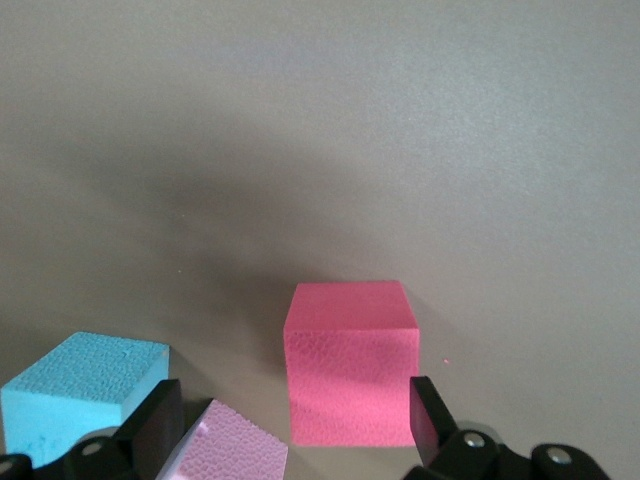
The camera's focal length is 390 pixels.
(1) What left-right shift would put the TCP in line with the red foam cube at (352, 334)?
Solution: 0.9 inches right
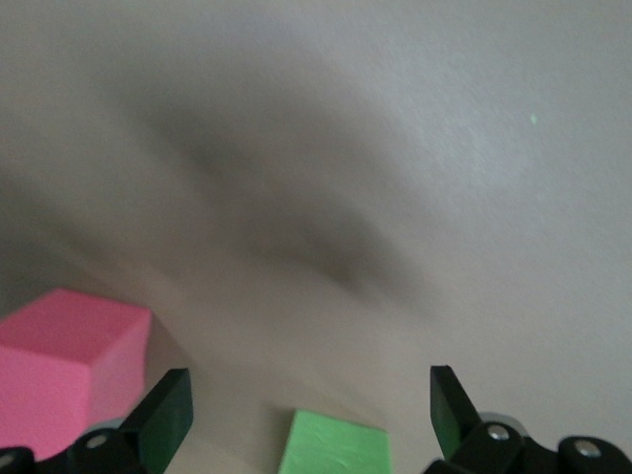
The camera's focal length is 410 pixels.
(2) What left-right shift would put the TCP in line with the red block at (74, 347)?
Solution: 4.7 inches left
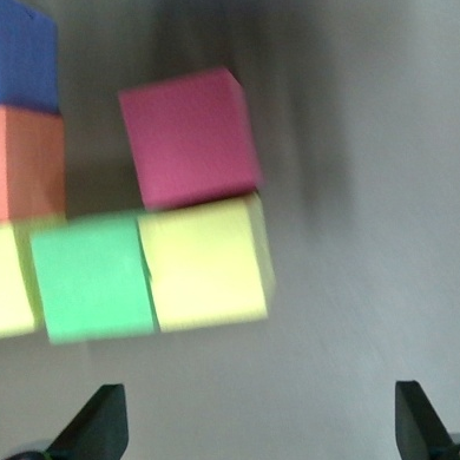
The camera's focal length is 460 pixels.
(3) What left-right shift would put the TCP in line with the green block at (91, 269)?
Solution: 3.7 inches left
